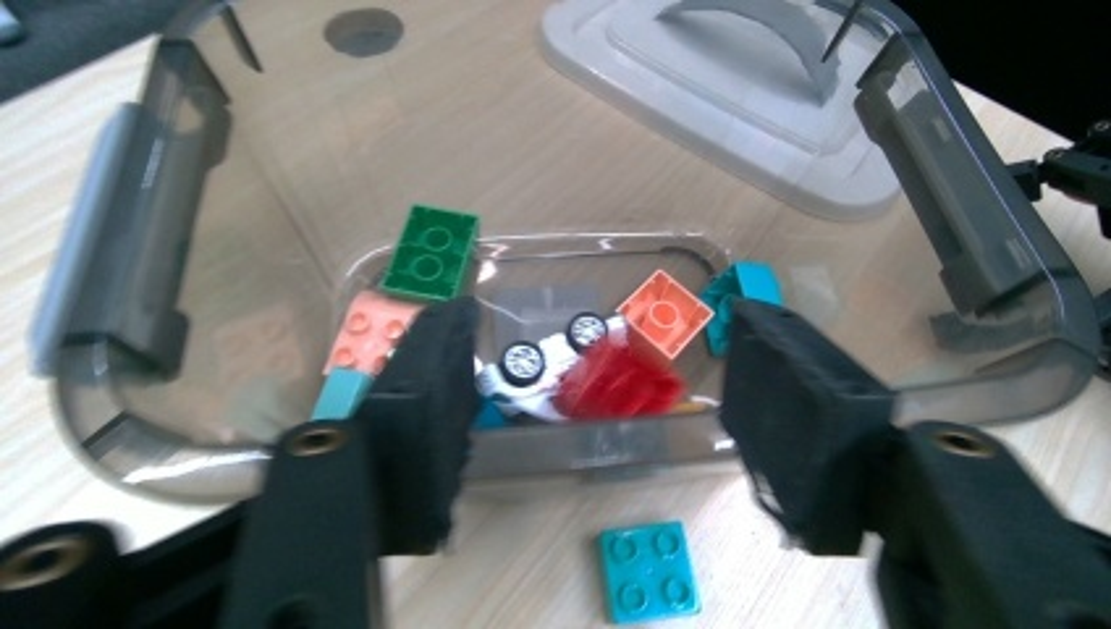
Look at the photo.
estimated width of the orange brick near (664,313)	3 centimetres
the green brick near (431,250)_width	3 centimetres
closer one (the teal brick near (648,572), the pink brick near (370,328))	the teal brick
